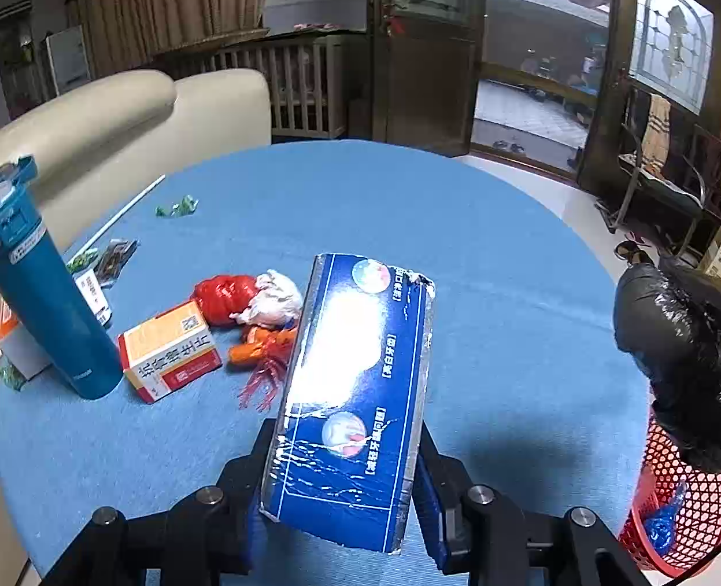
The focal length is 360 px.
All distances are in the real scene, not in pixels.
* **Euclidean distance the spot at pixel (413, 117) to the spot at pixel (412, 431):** 84.4 inches
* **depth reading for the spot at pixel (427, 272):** 15.8 inches
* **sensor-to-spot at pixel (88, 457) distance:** 8.4 inches
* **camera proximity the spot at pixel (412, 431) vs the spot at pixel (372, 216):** The spot at pixel (412, 431)
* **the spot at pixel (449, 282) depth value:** 15.3 inches
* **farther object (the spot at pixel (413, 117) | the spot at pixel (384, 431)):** The spot at pixel (413, 117)
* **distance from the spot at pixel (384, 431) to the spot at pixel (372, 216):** 16.7 inches
